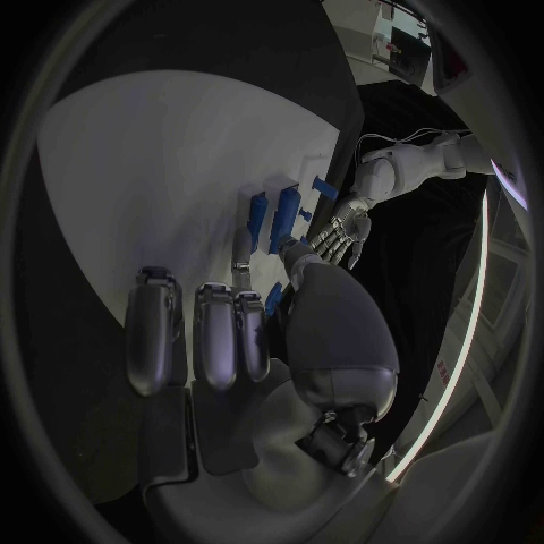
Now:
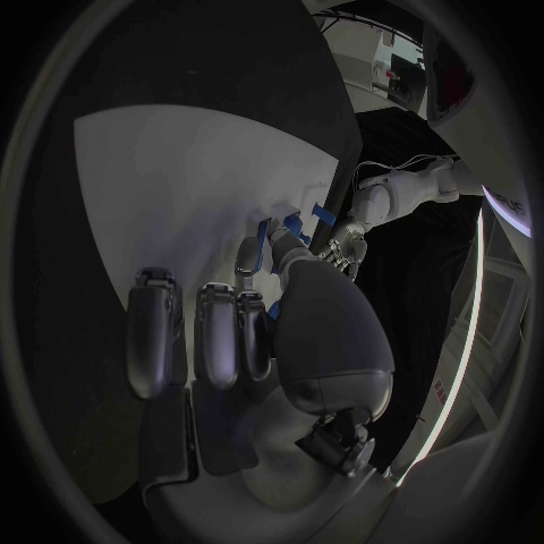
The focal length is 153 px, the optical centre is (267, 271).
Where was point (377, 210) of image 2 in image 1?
[382, 185]
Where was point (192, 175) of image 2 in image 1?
[170, 150]
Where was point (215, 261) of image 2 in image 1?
[207, 243]
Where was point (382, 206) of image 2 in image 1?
[386, 181]
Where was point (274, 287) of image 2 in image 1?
[275, 267]
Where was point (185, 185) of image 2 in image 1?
[163, 162]
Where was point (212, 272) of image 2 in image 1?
[203, 256]
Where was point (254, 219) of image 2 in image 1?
[246, 194]
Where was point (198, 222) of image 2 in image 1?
[183, 203]
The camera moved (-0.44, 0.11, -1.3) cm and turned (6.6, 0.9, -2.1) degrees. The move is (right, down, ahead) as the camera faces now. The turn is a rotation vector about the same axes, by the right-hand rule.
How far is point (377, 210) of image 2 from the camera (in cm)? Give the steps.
Match in image 1: (382, 185)
Lens distortion: too large to triangulate
Depth ≈ 33.9 cm
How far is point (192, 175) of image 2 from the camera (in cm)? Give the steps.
Match in image 1: (170, 150)
Lens distortion: too large to triangulate
Depth ≈ 7.8 cm
